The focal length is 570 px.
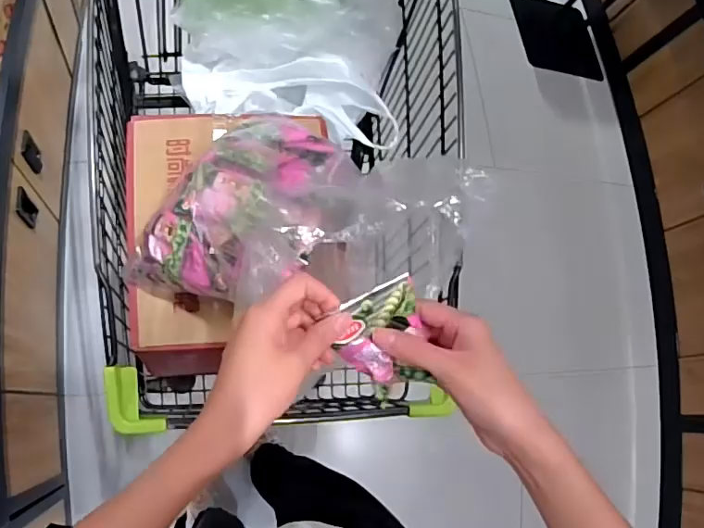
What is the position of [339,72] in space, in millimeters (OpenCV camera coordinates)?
(-14, -342, 976)

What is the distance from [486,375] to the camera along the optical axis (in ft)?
1.143

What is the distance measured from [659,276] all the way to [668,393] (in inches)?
16.11

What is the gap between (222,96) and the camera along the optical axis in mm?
866

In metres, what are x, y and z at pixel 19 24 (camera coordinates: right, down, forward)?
(-0.569, -0.459, 0.835)

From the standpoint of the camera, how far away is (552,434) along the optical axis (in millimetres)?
335

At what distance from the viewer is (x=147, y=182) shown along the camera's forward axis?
29.06 inches

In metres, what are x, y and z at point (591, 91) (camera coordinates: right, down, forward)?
(0.942, -0.701, 2.038)

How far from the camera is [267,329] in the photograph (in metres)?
0.341

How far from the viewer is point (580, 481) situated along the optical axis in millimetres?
324

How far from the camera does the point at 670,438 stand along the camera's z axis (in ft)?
5.403

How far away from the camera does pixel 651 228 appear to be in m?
1.879

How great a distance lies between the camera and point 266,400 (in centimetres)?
32.6
